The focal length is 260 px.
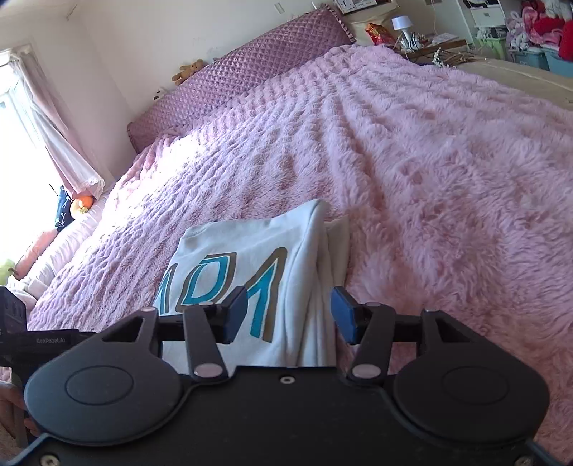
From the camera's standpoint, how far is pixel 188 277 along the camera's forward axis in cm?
28.4

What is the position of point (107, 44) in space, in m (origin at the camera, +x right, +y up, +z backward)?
(-1.723, 1.800, -1.620)

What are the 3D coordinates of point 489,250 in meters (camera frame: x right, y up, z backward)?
(0.132, -0.011, -0.137)

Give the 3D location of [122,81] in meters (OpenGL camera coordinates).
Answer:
(-1.552, 1.426, -1.854)

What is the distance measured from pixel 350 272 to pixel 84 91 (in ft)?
8.17

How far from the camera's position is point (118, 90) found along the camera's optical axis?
1888 mm

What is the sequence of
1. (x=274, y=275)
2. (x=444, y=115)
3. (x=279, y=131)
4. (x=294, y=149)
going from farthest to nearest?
(x=279, y=131) → (x=294, y=149) → (x=444, y=115) → (x=274, y=275)

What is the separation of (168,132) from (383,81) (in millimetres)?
1687

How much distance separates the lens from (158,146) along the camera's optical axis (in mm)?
1664

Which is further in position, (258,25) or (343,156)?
(258,25)

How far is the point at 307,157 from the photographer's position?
0.45 meters

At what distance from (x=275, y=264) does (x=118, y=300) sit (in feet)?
1.17

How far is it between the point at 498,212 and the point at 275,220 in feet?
0.74

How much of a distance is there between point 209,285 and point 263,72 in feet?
5.94

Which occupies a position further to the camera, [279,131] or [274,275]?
[279,131]

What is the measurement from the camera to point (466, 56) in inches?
28.57

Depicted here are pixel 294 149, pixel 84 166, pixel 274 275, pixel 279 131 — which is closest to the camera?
pixel 274 275

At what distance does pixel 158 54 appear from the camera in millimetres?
1744

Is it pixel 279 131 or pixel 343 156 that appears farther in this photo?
pixel 279 131

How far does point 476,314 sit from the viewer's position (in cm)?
11.7

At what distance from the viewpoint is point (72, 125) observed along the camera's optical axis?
4.419ft

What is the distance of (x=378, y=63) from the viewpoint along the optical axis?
962 mm

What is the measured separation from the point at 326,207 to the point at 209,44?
7.231ft
